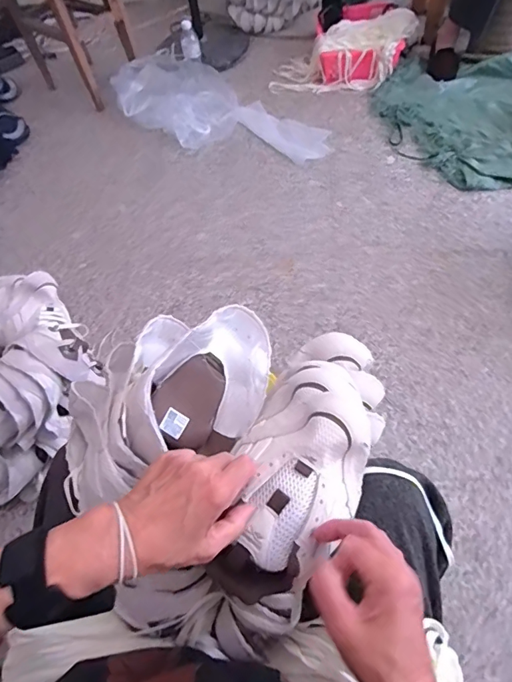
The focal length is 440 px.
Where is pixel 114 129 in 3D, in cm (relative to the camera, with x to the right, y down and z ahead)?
(-48.6, -72.6, 152.9)

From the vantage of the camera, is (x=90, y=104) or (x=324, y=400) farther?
(x=90, y=104)

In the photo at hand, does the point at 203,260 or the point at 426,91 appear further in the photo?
the point at 426,91

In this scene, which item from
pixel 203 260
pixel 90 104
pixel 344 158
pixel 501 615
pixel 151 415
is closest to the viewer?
pixel 151 415

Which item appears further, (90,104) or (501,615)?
(90,104)

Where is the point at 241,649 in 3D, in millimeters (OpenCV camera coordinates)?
(-15, 316, 456)

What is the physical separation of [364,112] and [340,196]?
0.409 meters

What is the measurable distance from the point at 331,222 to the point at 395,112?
0.522m

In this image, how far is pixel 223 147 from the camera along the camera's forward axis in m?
1.473

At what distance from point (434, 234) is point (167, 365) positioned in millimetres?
994

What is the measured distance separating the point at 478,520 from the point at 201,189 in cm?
114.6

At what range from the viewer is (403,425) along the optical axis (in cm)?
95.8

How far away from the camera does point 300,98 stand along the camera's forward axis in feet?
5.257

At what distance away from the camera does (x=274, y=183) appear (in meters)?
1.382

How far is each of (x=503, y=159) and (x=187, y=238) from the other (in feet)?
3.194

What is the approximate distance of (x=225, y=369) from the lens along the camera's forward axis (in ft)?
1.723

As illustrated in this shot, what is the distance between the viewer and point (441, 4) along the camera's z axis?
5.132 feet

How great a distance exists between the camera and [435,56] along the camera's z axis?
5.228ft

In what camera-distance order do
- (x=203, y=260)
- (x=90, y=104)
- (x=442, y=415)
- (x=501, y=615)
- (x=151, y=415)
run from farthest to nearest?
(x=90, y=104) > (x=203, y=260) > (x=442, y=415) > (x=501, y=615) > (x=151, y=415)

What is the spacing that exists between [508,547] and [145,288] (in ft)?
3.283

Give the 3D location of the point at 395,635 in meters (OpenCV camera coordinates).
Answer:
(0.095, 0.200, 0.302)

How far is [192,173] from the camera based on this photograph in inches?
56.09

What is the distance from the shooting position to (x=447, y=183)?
1.300 m
